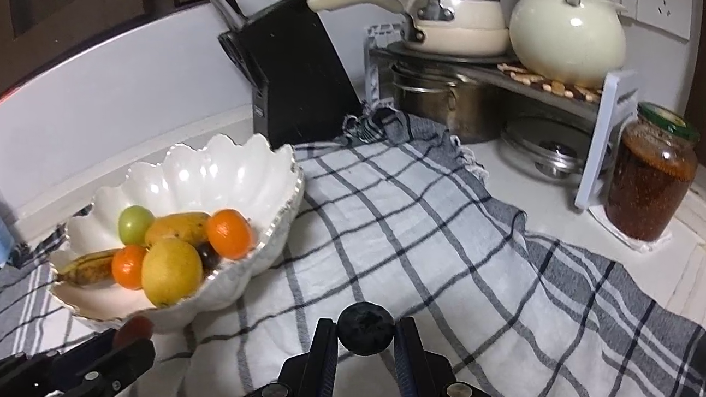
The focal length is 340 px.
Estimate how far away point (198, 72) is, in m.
0.441
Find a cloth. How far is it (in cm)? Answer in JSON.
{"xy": [537, 321], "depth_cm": 23.5}
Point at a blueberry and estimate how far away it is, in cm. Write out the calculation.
Pixel: (364, 326)
Edge pixels: (337, 329), (394, 329)
Apparent size = 394 - 337 = 57 px
Physical size ≈ 2.0 cm
Distance from the camera = focal length * physical size / apparent size = 340 * 2.0 / 57 = 11.9 cm
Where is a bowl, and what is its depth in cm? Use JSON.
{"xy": [255, 181], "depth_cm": 37.3}
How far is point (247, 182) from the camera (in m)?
0.377
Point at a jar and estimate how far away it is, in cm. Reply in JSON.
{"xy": [643, 205], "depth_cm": 27.1}
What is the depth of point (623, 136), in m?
0.276
